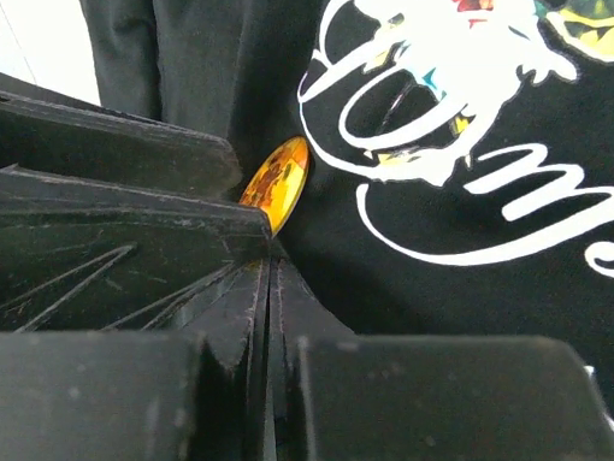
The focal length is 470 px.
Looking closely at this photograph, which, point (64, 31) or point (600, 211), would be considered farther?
point (64, 31)

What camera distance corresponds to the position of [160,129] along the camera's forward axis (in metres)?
0.134

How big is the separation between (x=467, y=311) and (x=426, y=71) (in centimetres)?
5.9

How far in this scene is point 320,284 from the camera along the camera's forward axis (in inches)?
5.68

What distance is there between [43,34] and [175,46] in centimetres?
21.7

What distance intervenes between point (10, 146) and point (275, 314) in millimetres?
83

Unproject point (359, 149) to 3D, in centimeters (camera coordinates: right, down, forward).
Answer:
(1.4, -2.2, 13.1)

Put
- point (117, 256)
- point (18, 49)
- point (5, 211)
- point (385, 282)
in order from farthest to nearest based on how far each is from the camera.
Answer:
point (18, 49) → point (385, 282) → point (117, 256) → point (5, 211)

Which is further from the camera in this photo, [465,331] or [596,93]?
[465,331]

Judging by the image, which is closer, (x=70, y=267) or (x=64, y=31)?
(x=70, y=267)

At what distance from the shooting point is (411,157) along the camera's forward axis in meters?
0.121

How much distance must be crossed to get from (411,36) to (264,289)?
0.233 feet

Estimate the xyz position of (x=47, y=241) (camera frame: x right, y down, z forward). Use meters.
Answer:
(-0.053, 0.002, 0.092)

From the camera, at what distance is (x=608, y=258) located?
0.307 feet

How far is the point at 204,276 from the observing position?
0.120 metres

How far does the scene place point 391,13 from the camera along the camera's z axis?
11.8 cm

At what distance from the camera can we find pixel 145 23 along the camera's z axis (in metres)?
0.198

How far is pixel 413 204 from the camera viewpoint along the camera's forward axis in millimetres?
122

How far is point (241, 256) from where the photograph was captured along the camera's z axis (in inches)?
4.90

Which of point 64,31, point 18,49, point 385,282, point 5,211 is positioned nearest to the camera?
point 5,211

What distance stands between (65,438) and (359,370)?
2.0 cm

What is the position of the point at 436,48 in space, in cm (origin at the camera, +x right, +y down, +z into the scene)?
(3.0, -4.3, 11.1)

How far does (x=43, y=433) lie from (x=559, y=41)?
0.104 meters
